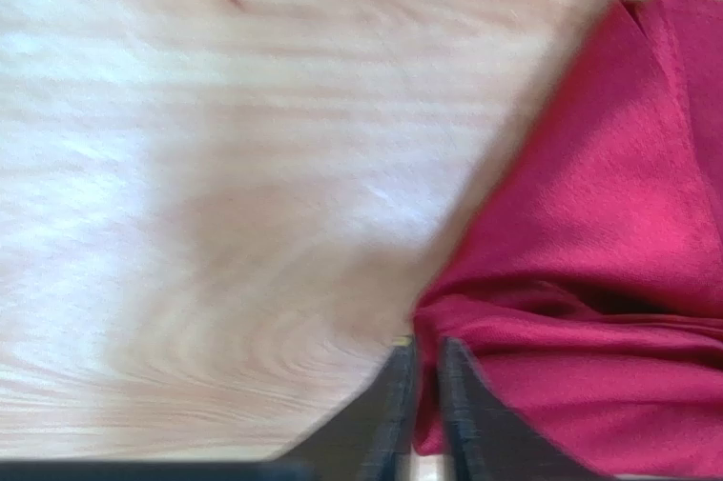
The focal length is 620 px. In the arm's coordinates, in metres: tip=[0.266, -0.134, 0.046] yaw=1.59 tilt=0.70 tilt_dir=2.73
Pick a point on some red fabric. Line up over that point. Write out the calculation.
Red fabric: pixel (713, 284)
Spot straight below the gripper: (386, 308)
Gap right in the image ≈ 0.118 m
Gap up in the image ≈ -0.001 m
Image right, in the arm's axes = (cos(yaw), sin(yaw)) = (cos(1.59), sin(1.59)) = (-0.019, 1.000)
Image up, in the arm's axes = (-sin(yaw), cos(yaw)) = (-1.000, -0.019)
Move = gap right × image right + gap up × image up = 0.118 × (-0.019, 1.000) + (-0.001) × (-1.000, -0.019) = (-0.001, 0.118) m
New position = tip + move = (0.266, -0.134) + (-0.001, 0.118) = (0.265, -0.016) m
Length of the move = √((-0.001)² + 0.118²) = 0.118 m
Lined up before the move (within 0.02 m)? 0.118 ≥ 0.02, so no
